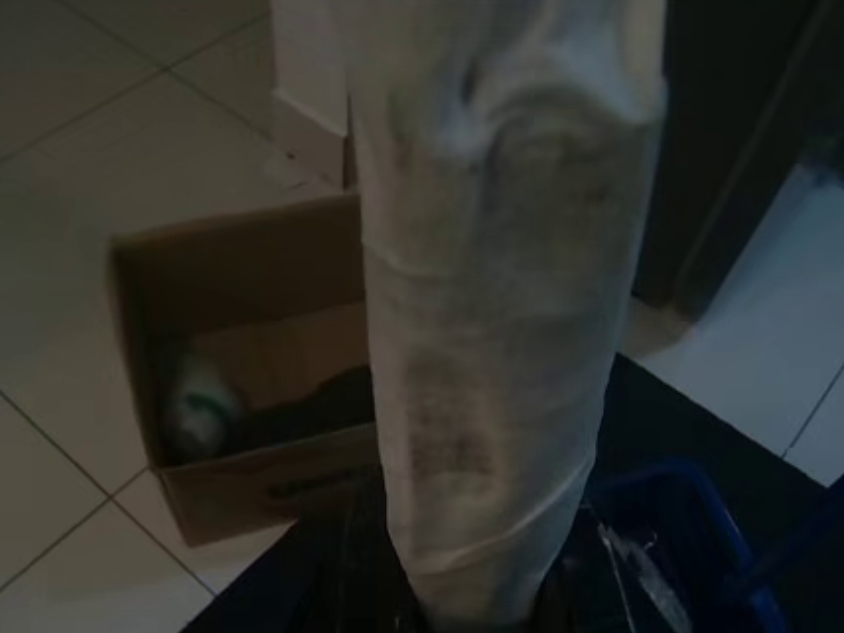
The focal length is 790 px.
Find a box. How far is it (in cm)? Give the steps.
Pixel: (265, 286)
Opposite edges: (229, 217), (281, 522)
Span in pixels = √((281 - 229)² + (522 - 217)²) = 309 px
Real span ≈ 31.5 cm
Distance = focal length · real span / span in pixels = 790 · 31.5 / 309 = 80.5 cm
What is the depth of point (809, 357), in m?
0.951
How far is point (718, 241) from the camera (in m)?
0.843
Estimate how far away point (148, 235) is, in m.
0.783
